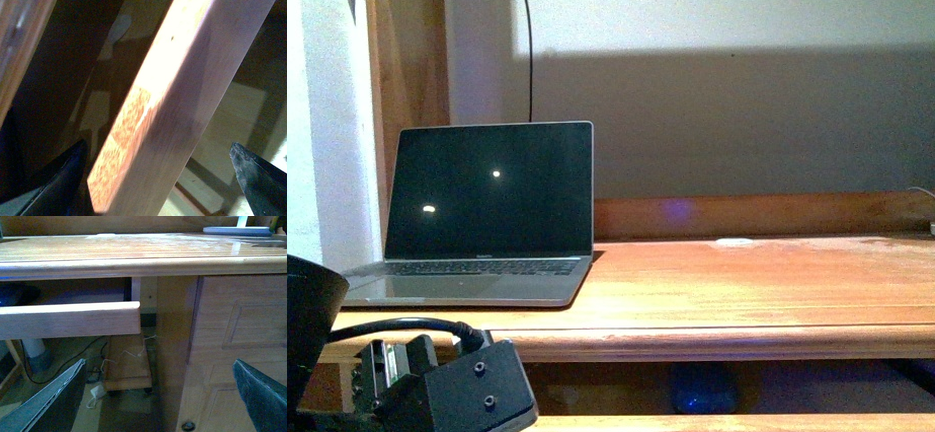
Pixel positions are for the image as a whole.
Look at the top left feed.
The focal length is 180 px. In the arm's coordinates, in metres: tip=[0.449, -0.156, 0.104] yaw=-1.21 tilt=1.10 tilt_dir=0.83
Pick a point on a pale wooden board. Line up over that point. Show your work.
Pale wooden board: pixel (179, 90)
Where the gripper would land: (158, 148)
Error right in the image: about 0.027 m
Error up in the image: about 0.018 m
Image right, in the arm's axes = (cos(yaw), sin(yaw)) = (cos(-1.21), sin(-1.21)) = (0.353, -0.936)
Image up, in the arm's axes = (-sin(yaw), cos(yaw)) = (0.936, 0.353)
Move = error right * image right + error up * image up = 0.027 * (0.353, -0.936) + 0.018 * (0.936, 0.353) = (0.026, -0.019) m
Goal = tip + move = (0.449, -0.156) + (0.026, -0.019) = (0.475, -0.175) m
Distance to move = sqrt(0.026^2 + (-0.019)^2) = 0.032 m
Lined up to begin with (within 0.02 m)? 0.032 >= 0.02, so no
